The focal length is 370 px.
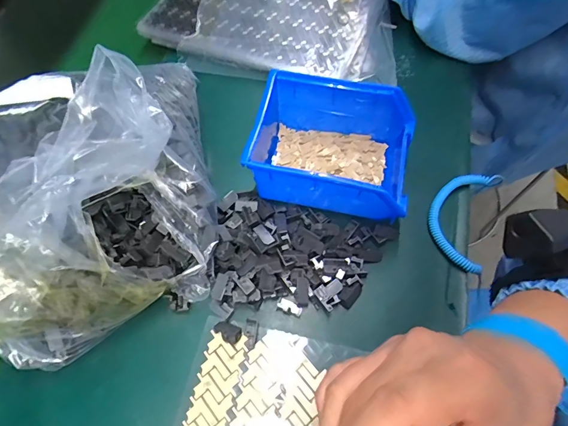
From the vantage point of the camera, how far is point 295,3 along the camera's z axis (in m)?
0.462

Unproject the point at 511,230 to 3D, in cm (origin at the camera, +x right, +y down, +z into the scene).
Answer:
(15.3, 1.1, 25.0)

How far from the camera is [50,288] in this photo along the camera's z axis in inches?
9.76

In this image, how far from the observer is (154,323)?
31.1cm

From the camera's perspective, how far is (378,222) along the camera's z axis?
0.335m

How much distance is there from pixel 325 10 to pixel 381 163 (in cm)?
22.4

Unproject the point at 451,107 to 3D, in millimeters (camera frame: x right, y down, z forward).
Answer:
(179, -113, 396)

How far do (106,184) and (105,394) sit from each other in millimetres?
168

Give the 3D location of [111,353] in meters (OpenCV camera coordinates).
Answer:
(-0.141, 0.115, 0.304)

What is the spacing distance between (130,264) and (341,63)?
12.10 inches

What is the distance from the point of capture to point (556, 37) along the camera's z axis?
45.6cm

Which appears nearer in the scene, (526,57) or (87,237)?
(87,237)

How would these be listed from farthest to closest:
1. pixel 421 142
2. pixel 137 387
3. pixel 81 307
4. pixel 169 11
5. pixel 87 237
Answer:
pixel 169 11 > pixel 421 142 > pixel 137 387 > pixel 81 307 > pixel 87 237

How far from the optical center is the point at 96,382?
0.962 feet

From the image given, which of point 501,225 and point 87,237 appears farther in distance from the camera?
point 501,225

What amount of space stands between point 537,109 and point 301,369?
0.507 m

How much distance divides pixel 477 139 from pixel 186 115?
51.2 centimetres

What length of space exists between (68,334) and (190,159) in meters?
0.159

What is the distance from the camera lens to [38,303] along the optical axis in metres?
0.247

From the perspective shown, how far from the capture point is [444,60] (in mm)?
443

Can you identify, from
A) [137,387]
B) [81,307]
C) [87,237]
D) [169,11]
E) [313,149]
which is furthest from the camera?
[169,11]

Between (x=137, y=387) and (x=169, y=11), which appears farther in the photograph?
(x=169, y=11)

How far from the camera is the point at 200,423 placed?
27.5 cm
